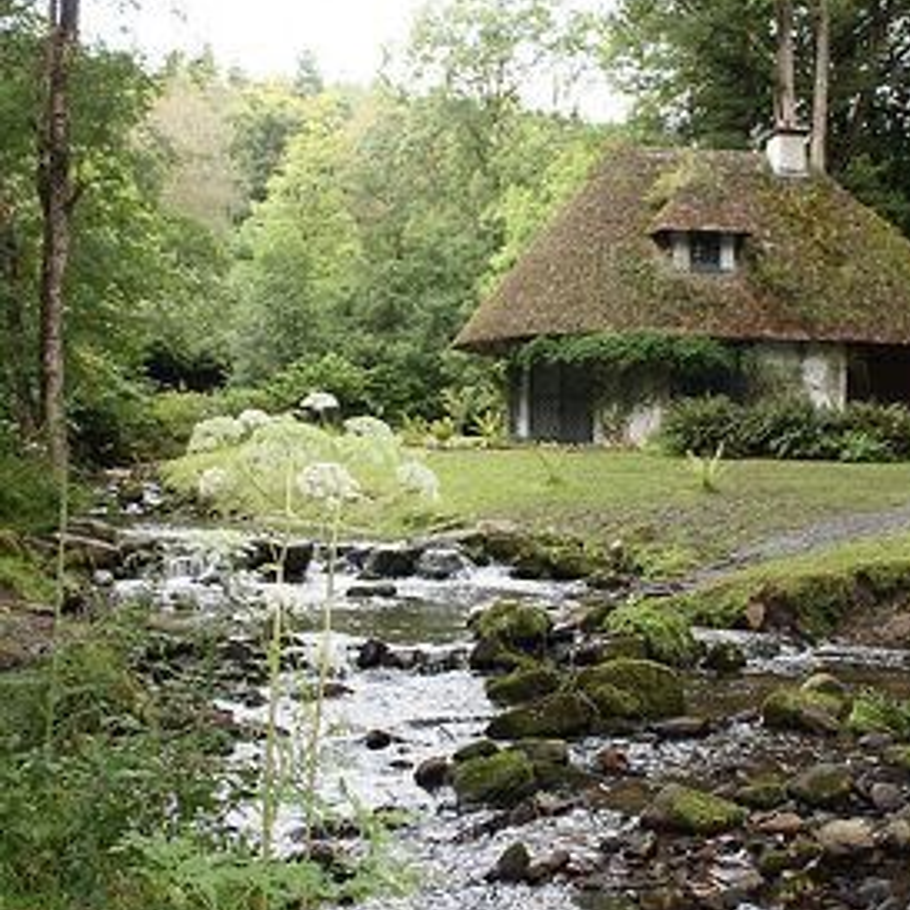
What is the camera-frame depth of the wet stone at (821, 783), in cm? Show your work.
Edges: (790, 786), (853, 786)
Real size across the view: about 37.3 cm
Size in pixels = 853 - 790 = 63 px
Focal length: about 1260 px
Depth = focal length * real size / size in pixels = 1260 * 37.3 / 63 = 746.0 cm
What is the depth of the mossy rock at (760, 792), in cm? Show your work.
Edges: (735, 797), (786, 789)
Real size across the view: about 30.3 cm
Size in pixels = sqrt((786 - 735)^2 + (797 - 789)^2) = 52 px
Depth = focal length * real size / size in pixels = 1260 * 30.3 / 52 = 734.2 cm
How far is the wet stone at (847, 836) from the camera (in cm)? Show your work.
Edges: (816, 838), (878, 838)
Real size across the view: about 32.4 cm
Size in pixels = 878 - 816 = 62 px
Depth = focal length * real size / size in pixels = 1260 * 32.4 / 62 = 658.5 cm
